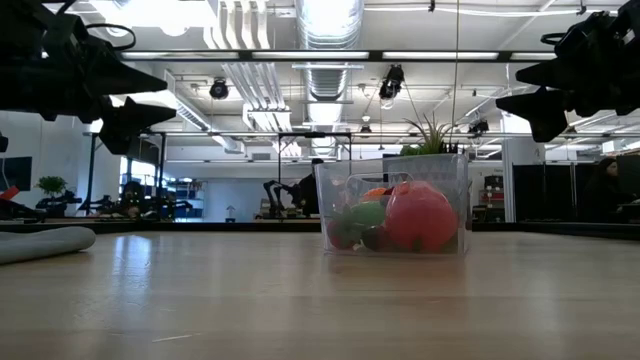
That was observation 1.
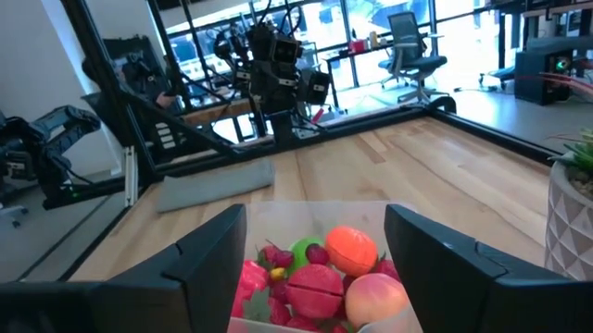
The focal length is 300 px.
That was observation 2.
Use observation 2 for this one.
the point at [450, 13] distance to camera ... 363.7 cm
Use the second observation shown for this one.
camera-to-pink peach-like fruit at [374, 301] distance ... 23.8 cm
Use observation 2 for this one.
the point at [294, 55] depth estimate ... 56.5 cm
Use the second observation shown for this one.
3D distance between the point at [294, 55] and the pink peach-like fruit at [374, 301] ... 45.6 cm
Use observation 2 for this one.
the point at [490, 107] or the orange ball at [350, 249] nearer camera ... the orange ball at [350, 249]
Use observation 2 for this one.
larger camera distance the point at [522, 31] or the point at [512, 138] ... the point at [522, 31]
